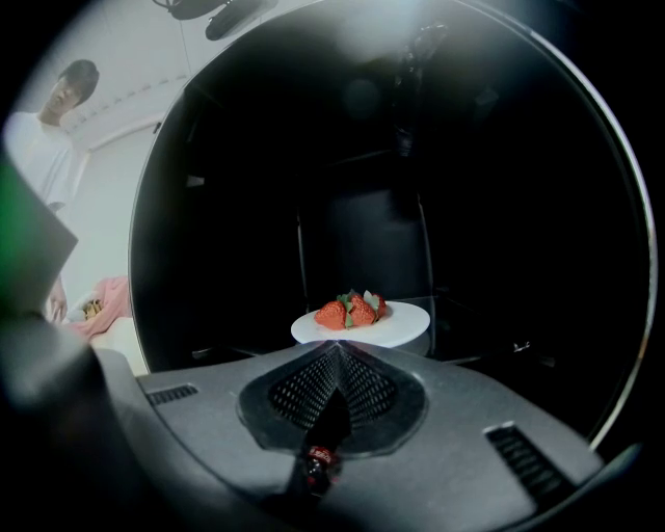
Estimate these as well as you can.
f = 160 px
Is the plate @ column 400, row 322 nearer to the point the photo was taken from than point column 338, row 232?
yes

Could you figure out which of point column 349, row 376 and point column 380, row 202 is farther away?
point column 380, row 202

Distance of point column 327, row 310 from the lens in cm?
16.4

